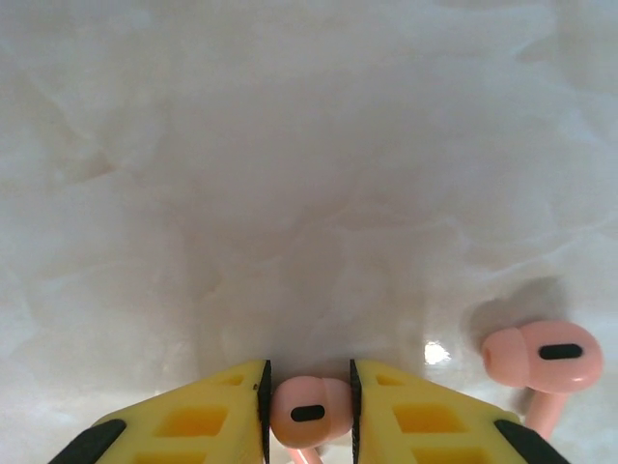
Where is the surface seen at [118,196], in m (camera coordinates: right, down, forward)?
(-0.042, -0.009, 0.084)

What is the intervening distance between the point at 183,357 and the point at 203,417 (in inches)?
1.04

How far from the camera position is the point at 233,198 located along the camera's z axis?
0.083 m

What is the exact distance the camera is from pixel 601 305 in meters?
0.088

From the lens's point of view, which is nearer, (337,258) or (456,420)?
(456,420)

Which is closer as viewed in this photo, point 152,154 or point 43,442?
point 152,154

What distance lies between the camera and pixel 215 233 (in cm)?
8.6

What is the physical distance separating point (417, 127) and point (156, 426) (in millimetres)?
74

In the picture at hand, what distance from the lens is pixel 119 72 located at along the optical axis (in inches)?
3.03

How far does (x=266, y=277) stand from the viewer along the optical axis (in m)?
0.088

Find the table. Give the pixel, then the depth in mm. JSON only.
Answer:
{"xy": [290, 145], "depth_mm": 80}

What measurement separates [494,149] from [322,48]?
0.136 ft

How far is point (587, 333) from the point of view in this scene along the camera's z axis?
79 millimetres

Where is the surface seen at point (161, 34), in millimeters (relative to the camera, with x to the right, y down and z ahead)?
(-29, -40, 75)

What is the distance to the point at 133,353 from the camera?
9.4cm

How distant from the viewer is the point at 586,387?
0.078m

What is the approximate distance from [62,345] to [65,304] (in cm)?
1.2
